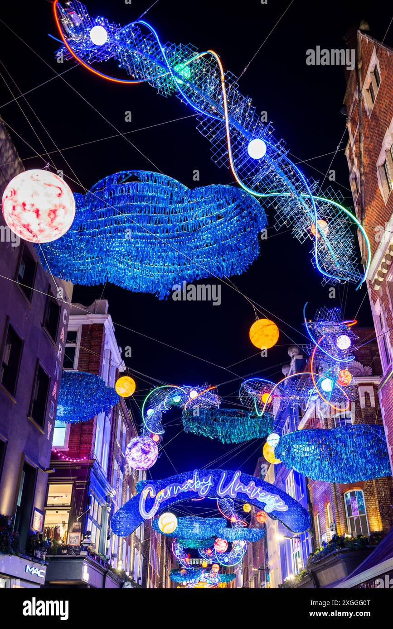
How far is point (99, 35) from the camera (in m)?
6.199
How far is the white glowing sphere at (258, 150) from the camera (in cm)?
678.1
